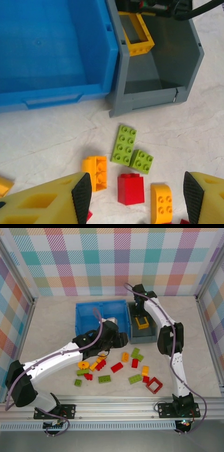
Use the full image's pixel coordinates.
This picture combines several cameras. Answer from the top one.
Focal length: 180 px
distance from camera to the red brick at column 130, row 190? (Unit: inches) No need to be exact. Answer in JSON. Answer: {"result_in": 11}
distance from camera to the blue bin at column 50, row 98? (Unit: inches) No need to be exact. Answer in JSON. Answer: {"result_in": 9}
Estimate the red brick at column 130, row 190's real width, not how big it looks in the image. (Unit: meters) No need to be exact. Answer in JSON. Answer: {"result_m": 0.04}
